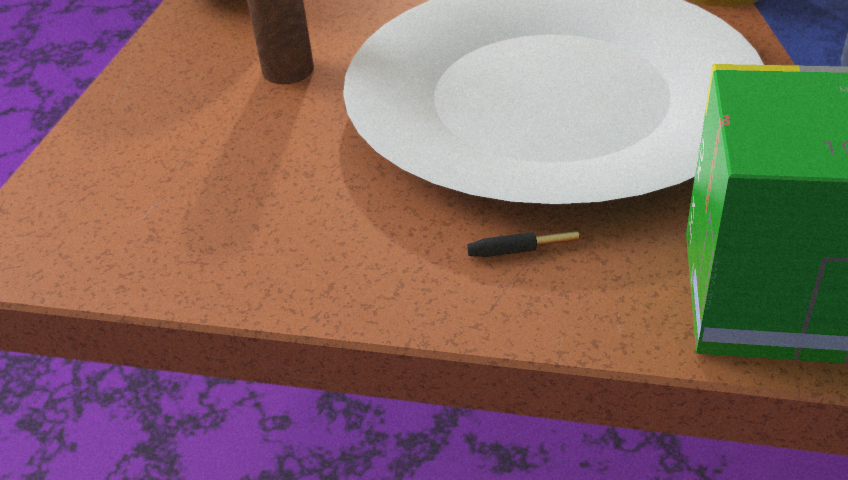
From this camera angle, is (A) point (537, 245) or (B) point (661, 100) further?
(B) point (661, 100)

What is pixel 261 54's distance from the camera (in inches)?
18.66

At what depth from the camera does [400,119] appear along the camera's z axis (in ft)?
1.41

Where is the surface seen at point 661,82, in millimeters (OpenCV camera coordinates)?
(113, -75, 452)

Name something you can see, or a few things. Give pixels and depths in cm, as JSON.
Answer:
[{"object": "plate", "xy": [542, 94], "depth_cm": 45.1}]

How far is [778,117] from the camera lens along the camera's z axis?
0.30 meters

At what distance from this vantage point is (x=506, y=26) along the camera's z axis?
496 millimetres

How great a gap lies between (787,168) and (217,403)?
1.14m

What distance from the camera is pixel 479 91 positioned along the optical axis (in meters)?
0.46

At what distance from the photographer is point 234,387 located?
52.51 inches

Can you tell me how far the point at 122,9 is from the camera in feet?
7.35

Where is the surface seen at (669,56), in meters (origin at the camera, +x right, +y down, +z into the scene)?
(0.120, -0.090, 0.463)

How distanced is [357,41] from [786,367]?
0.944 ft

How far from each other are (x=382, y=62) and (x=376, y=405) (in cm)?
88.5

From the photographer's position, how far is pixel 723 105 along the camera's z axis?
0.997 ft

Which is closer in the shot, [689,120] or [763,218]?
[763,218]

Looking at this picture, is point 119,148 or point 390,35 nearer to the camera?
point 119,148

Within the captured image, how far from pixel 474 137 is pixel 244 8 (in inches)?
7.64
